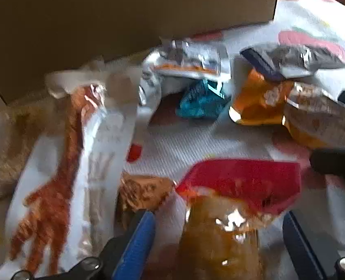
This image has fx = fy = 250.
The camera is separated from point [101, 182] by 12.5 centimeters.
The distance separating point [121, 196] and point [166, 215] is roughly 2.5 centimeters.
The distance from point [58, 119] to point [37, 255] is 7.9 centimeters.
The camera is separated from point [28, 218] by 11.6 centimeters.
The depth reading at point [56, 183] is 12.5 centimeters.
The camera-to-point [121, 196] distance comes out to 12.3 centimeters.
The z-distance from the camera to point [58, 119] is 14.3 centimeters.
